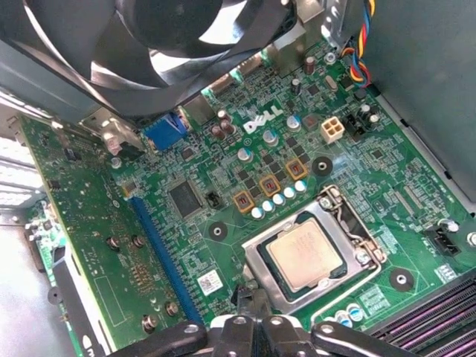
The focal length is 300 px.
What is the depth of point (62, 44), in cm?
9.8
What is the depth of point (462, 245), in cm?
15.8
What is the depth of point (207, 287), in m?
0.183
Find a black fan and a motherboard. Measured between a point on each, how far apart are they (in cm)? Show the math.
Black fan: at (113, 35), depth ~ 10.7 cm
Motherboard: at (300, 196), depth ~ 17.9 cm
Offset across the image ~ 10.4 cm
Depth offset = 17.9 - 10.7 = 7.2 cm
Distance = sqrt(offset across the image**2 + depth offset**2) = sqrt(10.4**2 + 7.2**2) = 12.6 cm
